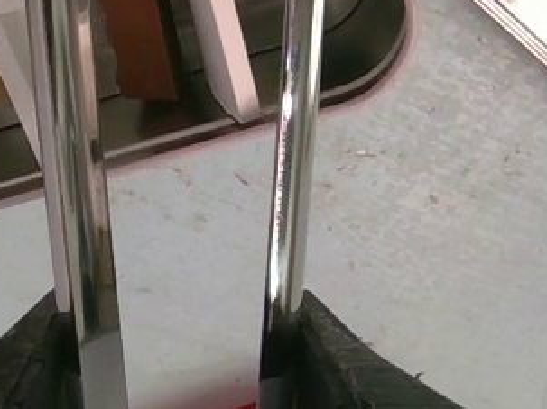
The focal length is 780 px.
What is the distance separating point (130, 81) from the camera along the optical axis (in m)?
0.200

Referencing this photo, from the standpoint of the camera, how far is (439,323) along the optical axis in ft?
0.942

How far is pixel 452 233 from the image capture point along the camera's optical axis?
0.877 ft

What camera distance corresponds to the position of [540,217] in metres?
0.267

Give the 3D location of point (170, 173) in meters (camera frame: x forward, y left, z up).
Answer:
(0.246, 0.033, 0.010)

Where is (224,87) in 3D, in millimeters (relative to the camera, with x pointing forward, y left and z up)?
(183, 12, 28)

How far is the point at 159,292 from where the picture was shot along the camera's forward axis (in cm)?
27.0

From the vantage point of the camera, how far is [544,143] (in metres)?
0.252

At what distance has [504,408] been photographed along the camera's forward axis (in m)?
0.312

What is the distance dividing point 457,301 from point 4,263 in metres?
0.159

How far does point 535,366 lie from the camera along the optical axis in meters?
0.302

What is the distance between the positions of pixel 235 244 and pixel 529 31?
11.1cm

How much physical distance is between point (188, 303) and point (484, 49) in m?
0.128

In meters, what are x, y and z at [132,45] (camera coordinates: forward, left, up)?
(0.195, 0.036, 0.040)

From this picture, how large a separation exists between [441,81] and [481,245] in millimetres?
63

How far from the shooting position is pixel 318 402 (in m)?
0.097
